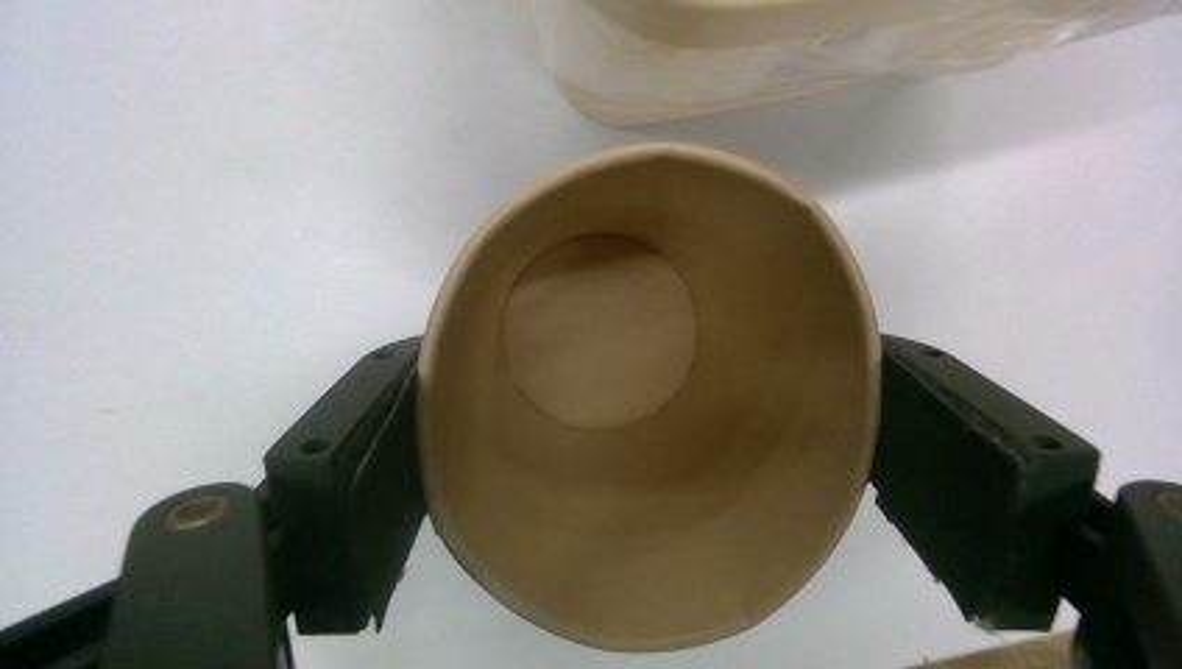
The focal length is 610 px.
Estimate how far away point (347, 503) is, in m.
0.063
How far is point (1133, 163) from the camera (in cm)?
24.3
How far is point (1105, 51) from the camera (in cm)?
23.3
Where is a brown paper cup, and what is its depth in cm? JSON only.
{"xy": [634, 405], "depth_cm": 16.4}
